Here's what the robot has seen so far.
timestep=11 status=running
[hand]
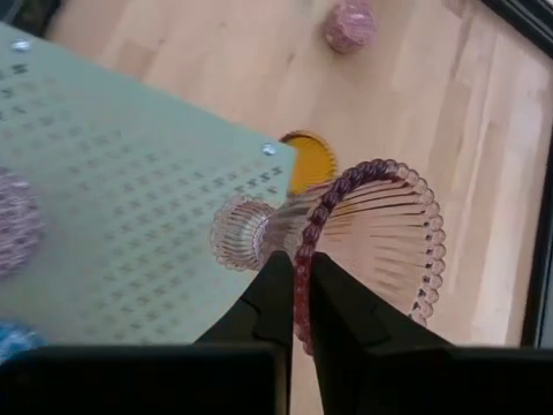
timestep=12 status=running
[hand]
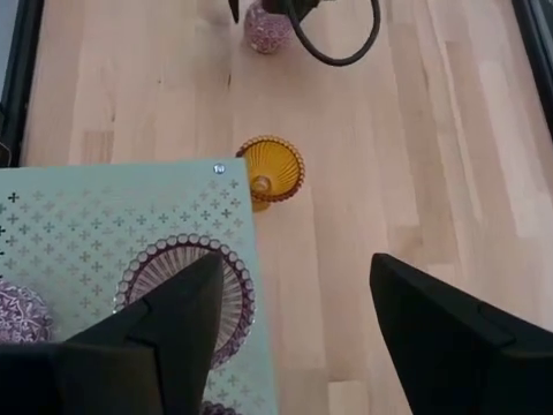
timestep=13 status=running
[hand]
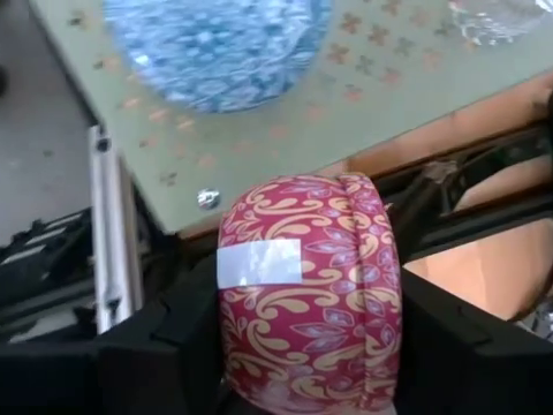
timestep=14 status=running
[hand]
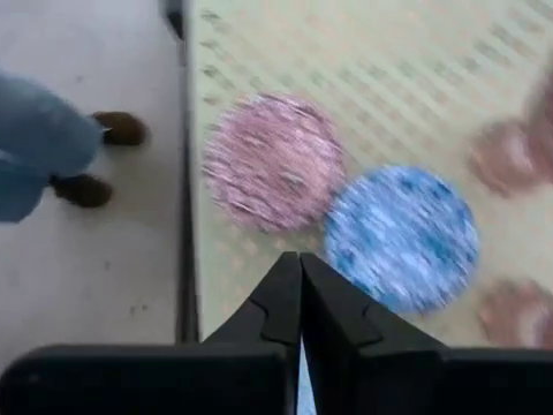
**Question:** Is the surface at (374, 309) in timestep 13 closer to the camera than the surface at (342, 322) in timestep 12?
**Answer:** Yes

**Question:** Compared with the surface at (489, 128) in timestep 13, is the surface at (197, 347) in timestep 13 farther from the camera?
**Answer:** No

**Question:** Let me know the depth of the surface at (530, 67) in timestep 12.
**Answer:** About 23.5 inches

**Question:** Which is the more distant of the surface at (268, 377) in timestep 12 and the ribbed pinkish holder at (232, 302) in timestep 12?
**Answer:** The surface at (268, 377) in timestep 12

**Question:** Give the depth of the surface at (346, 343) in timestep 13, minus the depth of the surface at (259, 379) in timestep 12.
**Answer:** -7.5 inches

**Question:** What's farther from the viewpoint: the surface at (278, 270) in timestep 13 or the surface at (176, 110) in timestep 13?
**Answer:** The surface at (176, 110) in timestep 13

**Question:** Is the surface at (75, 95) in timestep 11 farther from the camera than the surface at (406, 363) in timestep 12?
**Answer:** Yes

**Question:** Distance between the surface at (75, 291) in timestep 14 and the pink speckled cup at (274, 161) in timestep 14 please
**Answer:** About 49.1 inches

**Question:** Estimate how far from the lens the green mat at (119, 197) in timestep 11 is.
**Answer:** About 9.2 inches

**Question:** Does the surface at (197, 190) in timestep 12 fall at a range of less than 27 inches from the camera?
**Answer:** Yes

